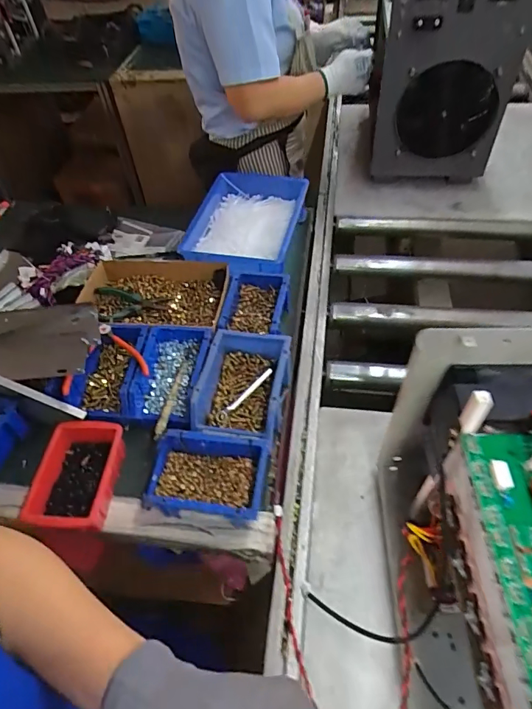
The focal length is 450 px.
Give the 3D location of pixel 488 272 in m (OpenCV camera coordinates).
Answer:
(0.469, -0.173, 0.944)

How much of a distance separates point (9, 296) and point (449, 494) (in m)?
0.843

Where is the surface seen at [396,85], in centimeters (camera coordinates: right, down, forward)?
(26.0, -53.5, 88.9)

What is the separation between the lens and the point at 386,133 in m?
0.994

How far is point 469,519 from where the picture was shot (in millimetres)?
454

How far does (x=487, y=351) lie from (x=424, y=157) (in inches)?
29.25

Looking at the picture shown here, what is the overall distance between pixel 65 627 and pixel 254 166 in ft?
3.573

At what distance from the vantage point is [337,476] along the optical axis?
2.177 ft

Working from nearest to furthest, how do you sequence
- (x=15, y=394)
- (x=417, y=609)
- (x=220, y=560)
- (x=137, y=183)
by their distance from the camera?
(x=417, y=609) → (x=15, y=394) → (x=220, y=560) → (x=137, y=183)

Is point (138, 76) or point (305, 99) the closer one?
point (305, 99)

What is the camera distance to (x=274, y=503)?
0.631 m

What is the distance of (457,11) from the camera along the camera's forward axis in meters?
0.781

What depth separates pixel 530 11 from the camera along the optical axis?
790mm

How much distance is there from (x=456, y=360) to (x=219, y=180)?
0.756 metres

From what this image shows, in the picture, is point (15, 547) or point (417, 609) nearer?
point (15, 547)

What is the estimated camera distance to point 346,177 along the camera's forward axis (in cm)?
124.9

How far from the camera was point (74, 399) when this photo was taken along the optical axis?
713mm

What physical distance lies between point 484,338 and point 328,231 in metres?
0.669

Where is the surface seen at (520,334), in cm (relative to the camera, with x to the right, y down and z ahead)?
(23.8, -1.9, 41.8)

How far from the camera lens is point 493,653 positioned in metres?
0.382

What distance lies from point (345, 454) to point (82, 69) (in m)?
1.951

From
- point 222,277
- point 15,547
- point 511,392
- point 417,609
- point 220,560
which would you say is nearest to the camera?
point 15,547

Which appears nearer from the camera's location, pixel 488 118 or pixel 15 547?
pixel 15 547
